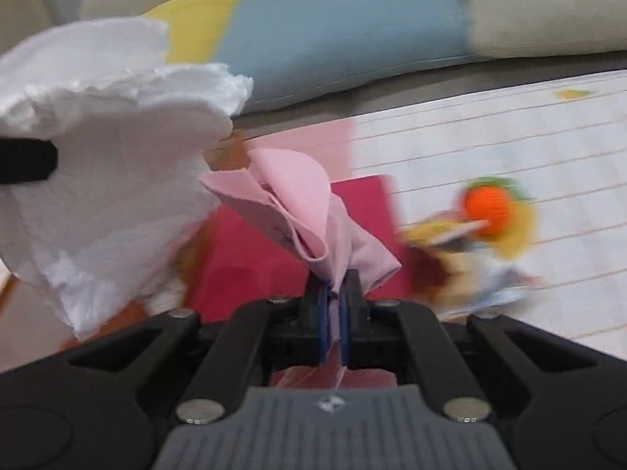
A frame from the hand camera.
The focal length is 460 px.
Q1. Please work out how wide the orange ball at (485,203) is. Give it in cm.
A1. 4.2

Q2. depth of the orange ball at (485,203)
Give it in cm.
A2. 35.9

